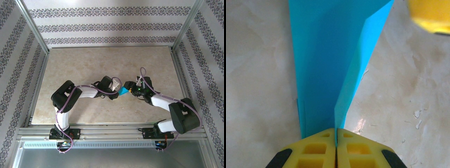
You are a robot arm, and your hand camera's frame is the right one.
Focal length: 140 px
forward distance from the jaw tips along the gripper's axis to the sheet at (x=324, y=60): 0.027 m.
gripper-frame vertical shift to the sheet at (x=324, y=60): Up: 0.045 m.
